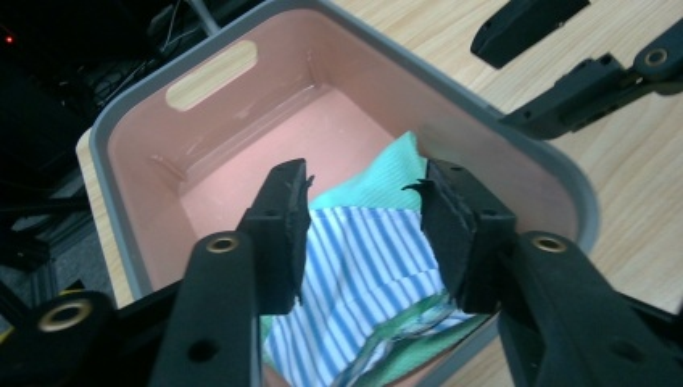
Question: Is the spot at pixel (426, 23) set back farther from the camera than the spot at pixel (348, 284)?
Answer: Yes

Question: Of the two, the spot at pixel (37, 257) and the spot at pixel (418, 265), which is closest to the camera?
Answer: spot at pixel (418, 265)

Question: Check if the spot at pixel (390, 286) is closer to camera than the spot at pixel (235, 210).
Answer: Yes

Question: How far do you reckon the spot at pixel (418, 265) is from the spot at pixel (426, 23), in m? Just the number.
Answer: 0.261

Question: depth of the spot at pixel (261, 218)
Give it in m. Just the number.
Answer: 0.078

